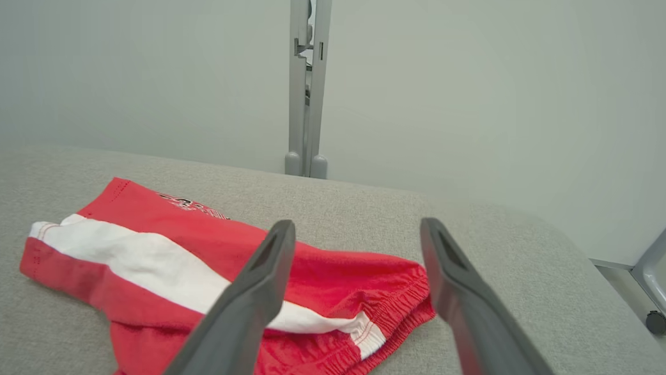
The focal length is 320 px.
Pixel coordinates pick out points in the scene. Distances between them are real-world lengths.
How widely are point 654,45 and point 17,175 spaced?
1.07m

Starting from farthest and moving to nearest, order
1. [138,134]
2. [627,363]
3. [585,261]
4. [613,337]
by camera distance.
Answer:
[138,134] > [585,261] > [613,337] > [627,363]

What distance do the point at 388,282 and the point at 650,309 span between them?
971mm

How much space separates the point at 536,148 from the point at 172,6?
86.8 centimetres

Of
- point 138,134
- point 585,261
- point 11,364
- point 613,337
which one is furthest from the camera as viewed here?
point 138,134

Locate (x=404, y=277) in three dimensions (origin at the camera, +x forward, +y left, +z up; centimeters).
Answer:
(24.2, -5.6, -7.1)

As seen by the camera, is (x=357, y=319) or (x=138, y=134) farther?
(x=138, y=134)

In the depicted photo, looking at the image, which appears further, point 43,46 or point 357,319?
point 43,46

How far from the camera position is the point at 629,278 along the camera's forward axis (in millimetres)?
825

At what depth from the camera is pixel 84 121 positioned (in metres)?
0.83

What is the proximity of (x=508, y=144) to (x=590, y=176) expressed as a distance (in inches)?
8.76

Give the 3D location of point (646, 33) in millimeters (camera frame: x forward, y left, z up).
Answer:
(582, -619, 306)

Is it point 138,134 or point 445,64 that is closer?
point 445,64

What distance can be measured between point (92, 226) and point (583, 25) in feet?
2.76

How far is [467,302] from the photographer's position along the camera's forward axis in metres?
0.07

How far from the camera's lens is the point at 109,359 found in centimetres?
20.3

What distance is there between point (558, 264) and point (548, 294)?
70mm

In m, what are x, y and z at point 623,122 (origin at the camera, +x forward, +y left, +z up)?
(0.662, -0.645, 0.145)

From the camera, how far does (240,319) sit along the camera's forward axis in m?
0.07

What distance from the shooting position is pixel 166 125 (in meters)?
0.82

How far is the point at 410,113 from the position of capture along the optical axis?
0.73 meters

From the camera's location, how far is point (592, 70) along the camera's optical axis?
0.63 m

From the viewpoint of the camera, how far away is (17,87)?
31.58 inches
